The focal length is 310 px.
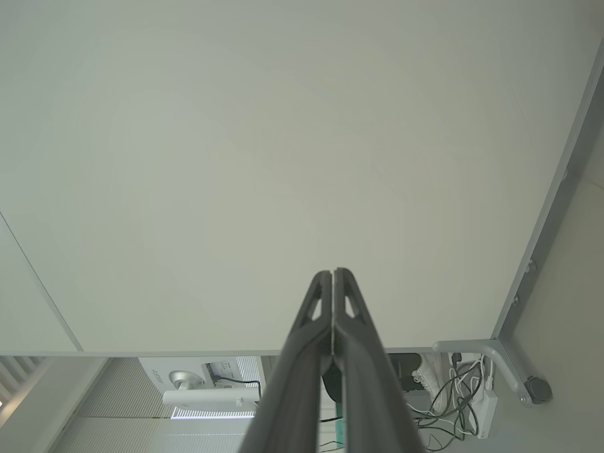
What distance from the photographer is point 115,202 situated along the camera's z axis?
26.56 inches

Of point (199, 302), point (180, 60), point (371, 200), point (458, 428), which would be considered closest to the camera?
point (180, 60)

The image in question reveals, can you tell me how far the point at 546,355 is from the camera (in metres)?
0.690

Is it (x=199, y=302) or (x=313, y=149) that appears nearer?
(x=313, y=149)

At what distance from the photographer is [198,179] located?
0.646 metres

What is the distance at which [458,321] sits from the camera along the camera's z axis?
790mm

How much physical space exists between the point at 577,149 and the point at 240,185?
736 mm

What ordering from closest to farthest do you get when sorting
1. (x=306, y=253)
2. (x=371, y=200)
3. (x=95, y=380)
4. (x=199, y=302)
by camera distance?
1. (x=371, y=200)
2. (x=306, y=253)
3. (x=199, y=302)
4. (x=95, y=380)

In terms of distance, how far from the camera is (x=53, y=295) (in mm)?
802

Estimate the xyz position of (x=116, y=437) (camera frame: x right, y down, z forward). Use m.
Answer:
(-1.402, 1.594, 2.290)

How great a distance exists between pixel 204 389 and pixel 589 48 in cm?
151.0

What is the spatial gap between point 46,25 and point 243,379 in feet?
3.988

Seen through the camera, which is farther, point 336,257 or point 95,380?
point 95,380

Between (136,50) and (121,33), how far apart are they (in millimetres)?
29

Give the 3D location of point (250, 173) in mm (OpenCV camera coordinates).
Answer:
(-101, -104, 635)

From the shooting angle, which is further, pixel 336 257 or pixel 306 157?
pixel 336 257

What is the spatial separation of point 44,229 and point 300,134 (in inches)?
23.41

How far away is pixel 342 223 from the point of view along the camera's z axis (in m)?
0.673

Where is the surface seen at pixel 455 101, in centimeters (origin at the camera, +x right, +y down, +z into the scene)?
(27.8, -22.6, 55.1)

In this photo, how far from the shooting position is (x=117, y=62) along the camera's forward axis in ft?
1.824

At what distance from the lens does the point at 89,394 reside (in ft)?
8.078

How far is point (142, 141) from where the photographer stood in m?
0.616

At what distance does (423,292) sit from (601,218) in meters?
0.396
